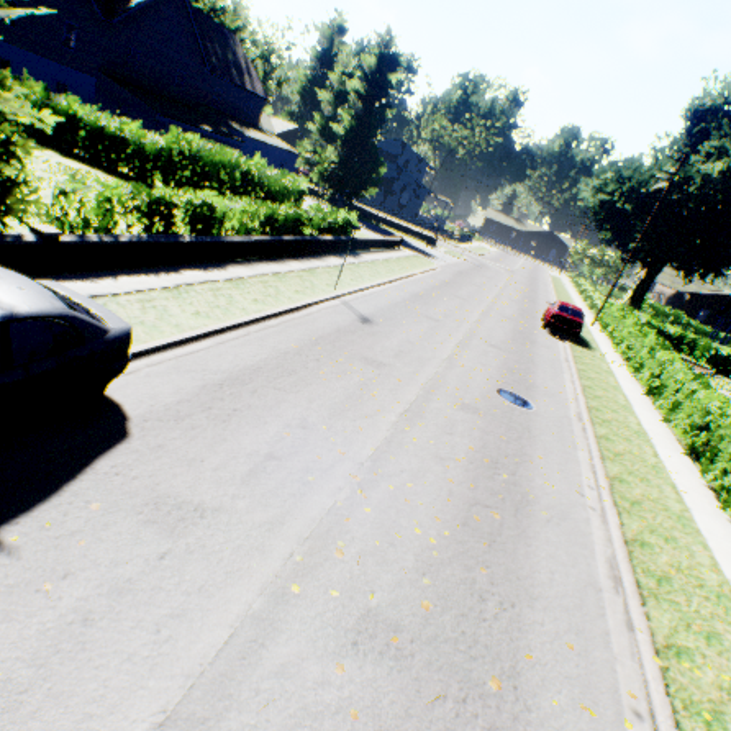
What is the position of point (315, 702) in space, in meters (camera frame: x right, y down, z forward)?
(-0.44, 2.96, 4.57)

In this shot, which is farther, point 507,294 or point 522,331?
point 507,294

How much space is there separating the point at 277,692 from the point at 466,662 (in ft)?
7.12

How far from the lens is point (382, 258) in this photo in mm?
30874

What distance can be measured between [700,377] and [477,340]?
8.17 meters

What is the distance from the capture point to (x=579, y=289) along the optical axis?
6272 cm

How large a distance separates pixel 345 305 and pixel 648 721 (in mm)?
13946

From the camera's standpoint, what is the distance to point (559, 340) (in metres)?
27.6

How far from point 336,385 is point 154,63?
3615cm

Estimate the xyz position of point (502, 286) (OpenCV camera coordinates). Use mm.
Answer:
(10668, -6214, 41414)

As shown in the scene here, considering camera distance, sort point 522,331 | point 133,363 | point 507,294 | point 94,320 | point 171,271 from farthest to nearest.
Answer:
point 507,294
point 522,331
point 171,271
point 133,363
point 94,320

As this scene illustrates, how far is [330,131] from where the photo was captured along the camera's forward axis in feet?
217

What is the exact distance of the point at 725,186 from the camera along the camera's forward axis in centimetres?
4791

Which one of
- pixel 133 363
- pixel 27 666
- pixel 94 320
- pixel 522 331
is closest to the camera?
pixel 27 666

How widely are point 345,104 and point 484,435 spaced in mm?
65158

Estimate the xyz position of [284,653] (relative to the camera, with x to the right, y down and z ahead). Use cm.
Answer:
(-77, 271, 490)

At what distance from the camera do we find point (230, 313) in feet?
41.3

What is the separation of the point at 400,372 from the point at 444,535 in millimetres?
6307

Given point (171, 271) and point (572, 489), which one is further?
point (171, 271)

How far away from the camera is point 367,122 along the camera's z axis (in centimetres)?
4902

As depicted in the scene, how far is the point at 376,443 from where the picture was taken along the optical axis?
9.45 m

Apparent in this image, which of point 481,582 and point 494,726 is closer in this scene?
point 494,726

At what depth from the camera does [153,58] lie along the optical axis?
1426 inches
